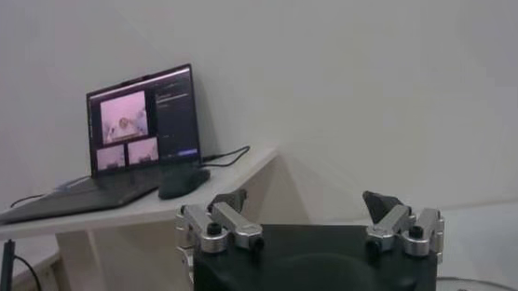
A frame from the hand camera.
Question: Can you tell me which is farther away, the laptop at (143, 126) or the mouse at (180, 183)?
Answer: the laptop

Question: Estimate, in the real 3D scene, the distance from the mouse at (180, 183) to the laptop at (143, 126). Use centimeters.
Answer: 36.7 centimeters

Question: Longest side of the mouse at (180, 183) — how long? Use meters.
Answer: 0.088 meters

